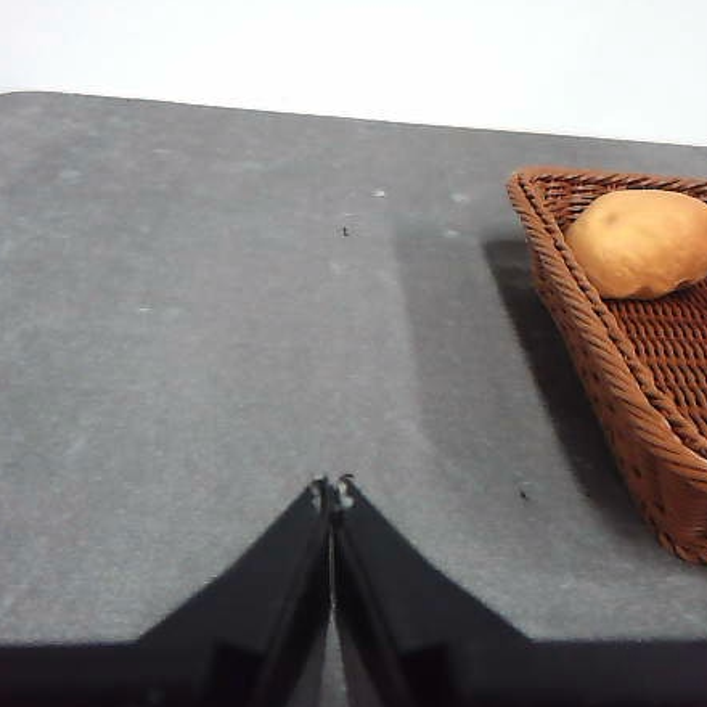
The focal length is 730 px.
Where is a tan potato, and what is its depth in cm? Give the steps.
Location: (643, 245)
Edge pixels: (645, 190), (645, 298)
Span in pixels = 298 - 190 = 108 px
Actual span ≈ 6.0 cm
Depth = focal length × actual span / span in pixels = 730 × 6.0 / 108 = 40.6 cm
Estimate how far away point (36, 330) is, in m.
0.36
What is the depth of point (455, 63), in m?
0.69
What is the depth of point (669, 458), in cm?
23.6
